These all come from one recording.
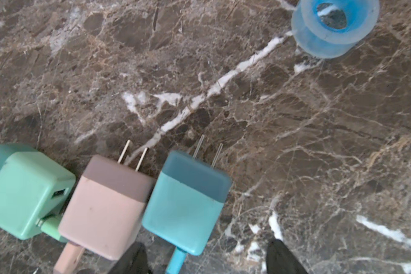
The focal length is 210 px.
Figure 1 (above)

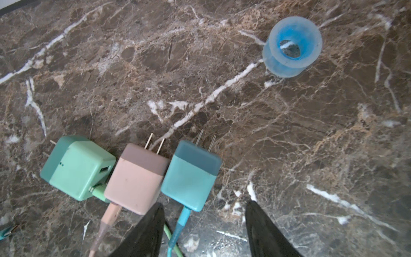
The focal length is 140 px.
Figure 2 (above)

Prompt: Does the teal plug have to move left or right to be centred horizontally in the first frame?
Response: Right

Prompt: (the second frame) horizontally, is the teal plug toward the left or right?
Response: Left

